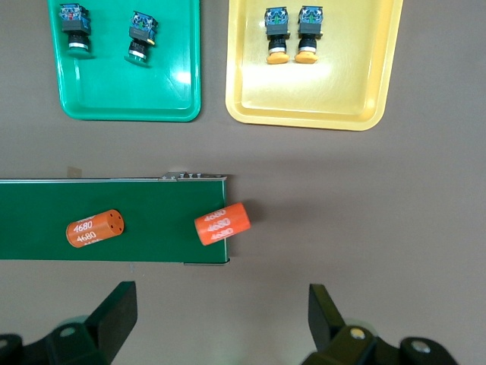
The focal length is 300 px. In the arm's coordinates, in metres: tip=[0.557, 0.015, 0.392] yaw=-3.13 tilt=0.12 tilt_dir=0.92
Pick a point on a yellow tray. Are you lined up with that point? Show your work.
Yellow tray: at (336, 93)
Where the gripper would land: (252, 171)
Error right in the picture ≈ 0.147 m
Error up in the picture ≈ 0.139 m
Picture right, in the arm's axes = (cos(yaw), sin(yaw)) = (cos(-3.13), sin(-3.13)) = (-1.000, -0.012)
Picture up, in the arm's axes = (-sin(yaw), cos(yaw)) = (0.012, -1.000)
Move = error right × picture right + error up × picture up = 0.147 × (-1.000, -0.012) + 0.139 × (0.012, -1.000) = (-0.145, -0.141) m
Target = tip + move = (0.557, 0.015) + (-0.145, -0.141) = (0.412, -0.126) m
Length of the move = √((-0.145)² + (-0.141)²) = 0.202 m
Lined up (within 0.02 m)? 0.202 ≥ 0.02, so no
